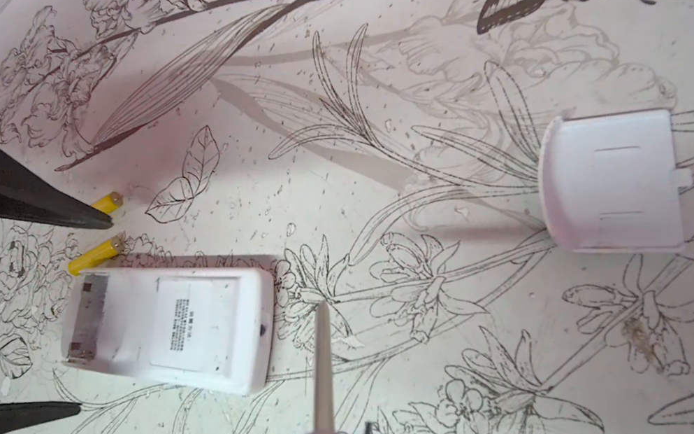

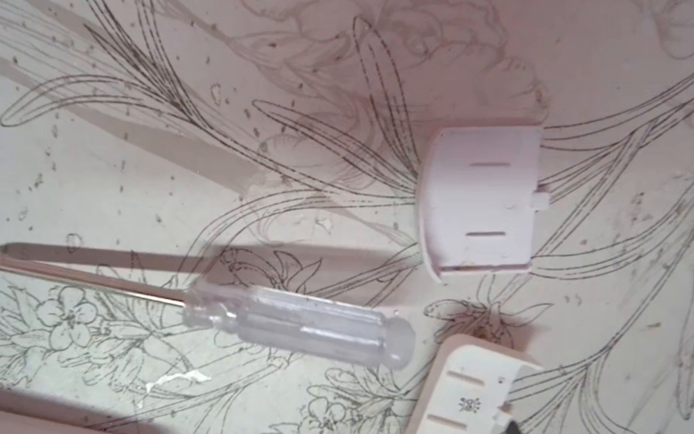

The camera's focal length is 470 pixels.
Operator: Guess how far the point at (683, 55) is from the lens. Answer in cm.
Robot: 16.5 cm.
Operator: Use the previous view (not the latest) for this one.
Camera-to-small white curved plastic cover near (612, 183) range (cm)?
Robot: 18.0 cm.
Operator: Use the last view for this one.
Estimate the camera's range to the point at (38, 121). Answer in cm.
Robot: 14.8 cm.
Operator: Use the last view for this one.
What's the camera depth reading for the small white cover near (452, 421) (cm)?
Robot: 18.9 cm.
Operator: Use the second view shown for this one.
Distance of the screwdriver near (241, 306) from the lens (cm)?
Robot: 17.0 cm.
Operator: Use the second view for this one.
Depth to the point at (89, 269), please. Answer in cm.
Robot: 16.1 cm.
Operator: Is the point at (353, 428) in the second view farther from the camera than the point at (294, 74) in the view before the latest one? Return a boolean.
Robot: False
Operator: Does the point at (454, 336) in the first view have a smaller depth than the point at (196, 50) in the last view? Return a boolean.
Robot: False
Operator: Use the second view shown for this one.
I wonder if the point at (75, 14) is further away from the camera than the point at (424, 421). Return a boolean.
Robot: False
